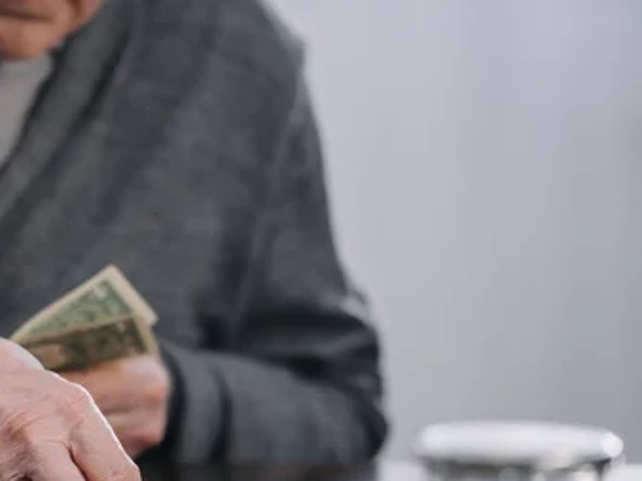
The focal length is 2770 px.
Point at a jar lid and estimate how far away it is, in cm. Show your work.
Location: (517, 445)
Edges: (417, 444), (624, 447)
Span in the image = sqrt((624 - 417)^2 + (447 - 444)^2) = 207 px
Actual span: about 7.6 cm
Depth = focal length * actual span / span in the image = 2770 * 7.6 / 207 = 101.7 cm
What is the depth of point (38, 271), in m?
2.029
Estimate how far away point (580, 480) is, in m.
1.026
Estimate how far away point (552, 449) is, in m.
1.009
